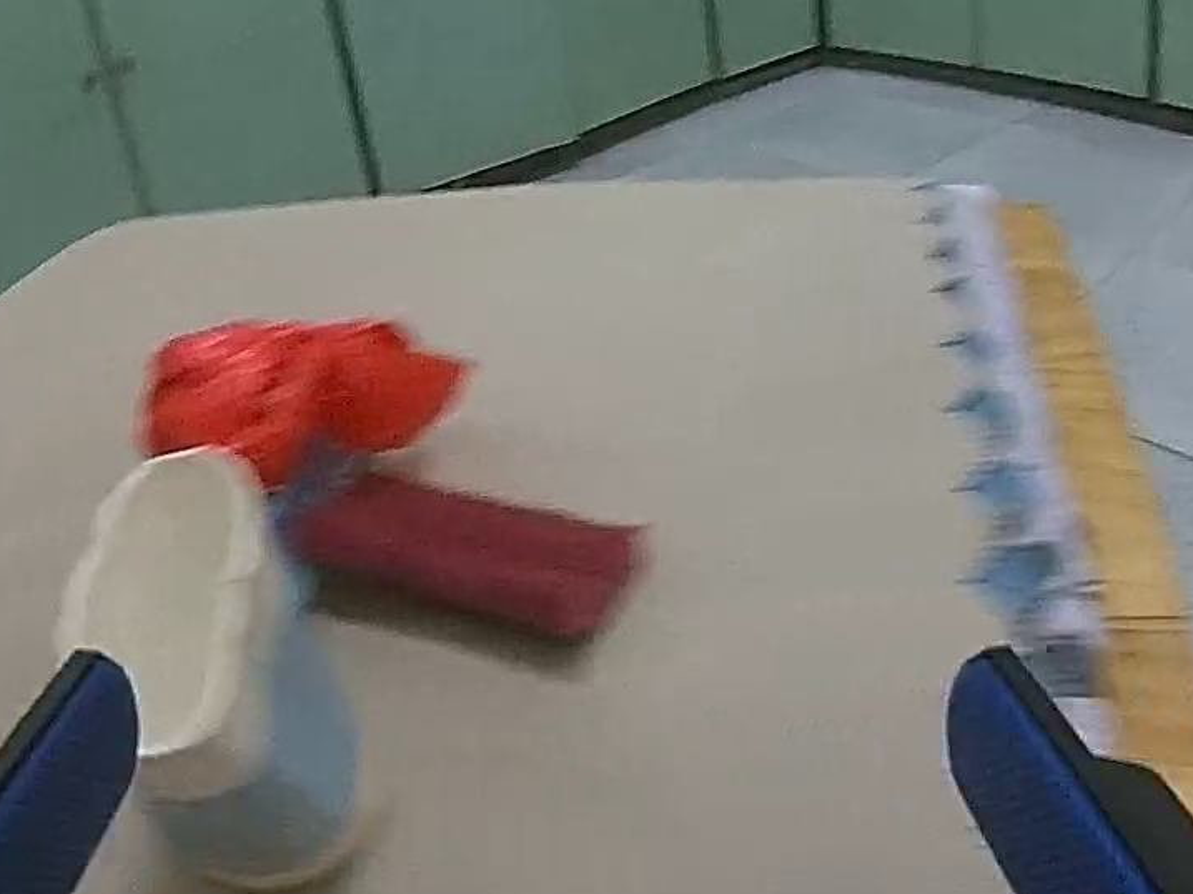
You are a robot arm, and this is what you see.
[request] Measure the red wrapper for me, longest side.
A) 0.089 m
B) 0.050 m
[reply] A) 0.089 m
[request] I'm curious how wide the red wrapper is.
A) 0.082 m
B) 0.162 m
C) 0.041 m
D) 0.322 m
[reply] C) 0.041 m
[request] Which is nearer to us in this shot, the red wrapper or the cup?
A) the cup
B) the red wrapper
[reply] A) the cup
